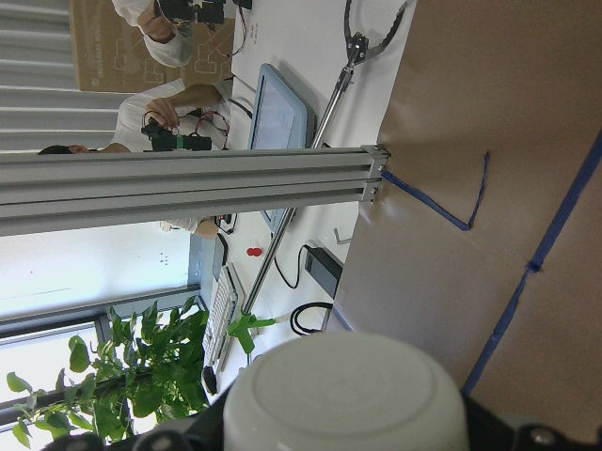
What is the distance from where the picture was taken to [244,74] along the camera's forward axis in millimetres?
1053

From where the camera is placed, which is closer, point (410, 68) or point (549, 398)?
point (549, 398)

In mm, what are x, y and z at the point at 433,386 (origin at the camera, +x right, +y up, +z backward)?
(35, -43, -116)

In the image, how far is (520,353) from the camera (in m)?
0.41

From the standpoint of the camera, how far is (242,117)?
42.45 inches

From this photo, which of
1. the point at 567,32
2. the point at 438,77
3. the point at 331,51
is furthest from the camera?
the point at 331,51

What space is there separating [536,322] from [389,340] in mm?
317

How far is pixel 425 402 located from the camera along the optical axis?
0.364ft

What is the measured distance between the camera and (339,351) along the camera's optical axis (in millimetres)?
132

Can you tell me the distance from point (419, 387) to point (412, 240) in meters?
0.41

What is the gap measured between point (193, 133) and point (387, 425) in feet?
4.48

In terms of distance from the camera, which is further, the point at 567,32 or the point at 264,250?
the point at 264,250

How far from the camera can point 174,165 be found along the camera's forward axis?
40.1cm

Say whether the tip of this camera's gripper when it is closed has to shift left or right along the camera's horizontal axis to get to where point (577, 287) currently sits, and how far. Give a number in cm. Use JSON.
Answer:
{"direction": "right", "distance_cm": 21.2}

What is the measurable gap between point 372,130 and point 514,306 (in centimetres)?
35.2

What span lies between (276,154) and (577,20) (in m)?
0.28

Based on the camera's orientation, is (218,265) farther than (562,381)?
Yes

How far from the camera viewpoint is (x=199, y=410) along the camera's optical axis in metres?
0.12

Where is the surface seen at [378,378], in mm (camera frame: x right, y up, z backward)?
(21, -42, -120)

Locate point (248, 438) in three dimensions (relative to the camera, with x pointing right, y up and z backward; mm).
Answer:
(-13, -52, -107)

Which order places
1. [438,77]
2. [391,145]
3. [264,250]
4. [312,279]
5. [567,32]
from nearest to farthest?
[567,32], [438,77], [391,145], [312,279], [264,250]

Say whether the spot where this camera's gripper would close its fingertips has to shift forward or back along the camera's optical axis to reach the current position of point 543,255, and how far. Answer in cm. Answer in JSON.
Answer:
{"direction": "forward", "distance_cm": 21.8}

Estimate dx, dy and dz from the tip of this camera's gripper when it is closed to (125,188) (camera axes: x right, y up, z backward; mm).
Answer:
(-169, 91, -228)

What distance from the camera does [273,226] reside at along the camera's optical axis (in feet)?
3.04

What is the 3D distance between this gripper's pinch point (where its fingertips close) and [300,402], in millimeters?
50

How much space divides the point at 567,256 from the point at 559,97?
0.13 meters

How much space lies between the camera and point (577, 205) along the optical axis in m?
0.35
